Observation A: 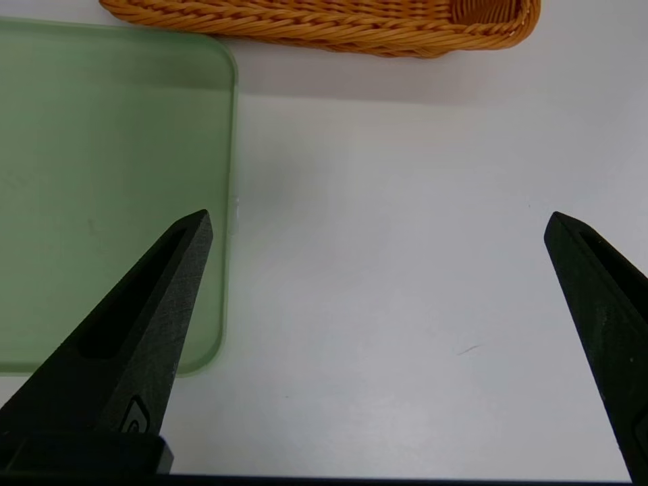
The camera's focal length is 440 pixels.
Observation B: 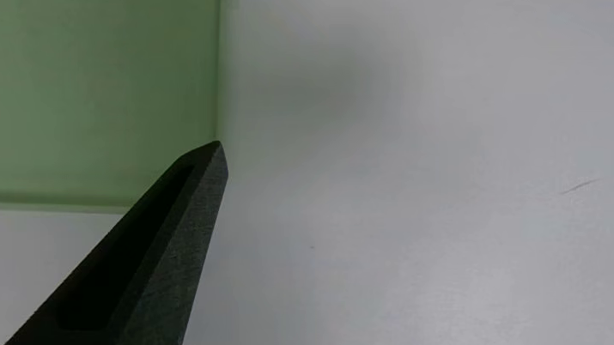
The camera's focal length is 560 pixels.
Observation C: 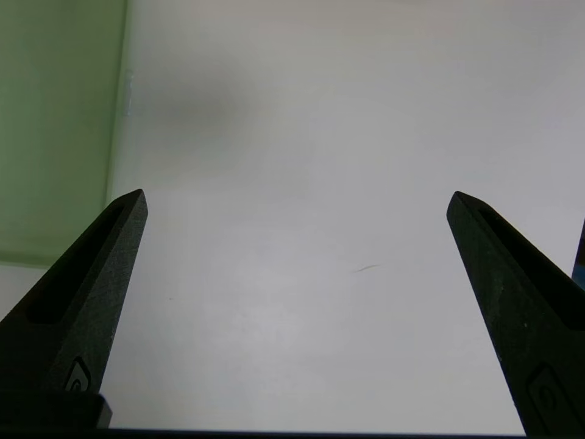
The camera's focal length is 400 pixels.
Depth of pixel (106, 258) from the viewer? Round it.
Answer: 0.09 m
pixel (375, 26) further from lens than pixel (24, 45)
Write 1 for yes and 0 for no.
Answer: 1
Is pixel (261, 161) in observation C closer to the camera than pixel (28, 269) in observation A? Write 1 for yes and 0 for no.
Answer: 1
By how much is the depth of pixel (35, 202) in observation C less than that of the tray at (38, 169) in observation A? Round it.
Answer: 0.09 m
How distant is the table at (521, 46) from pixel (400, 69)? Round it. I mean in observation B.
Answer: 0.07 m
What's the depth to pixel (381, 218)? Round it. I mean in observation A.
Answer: 0.36 m
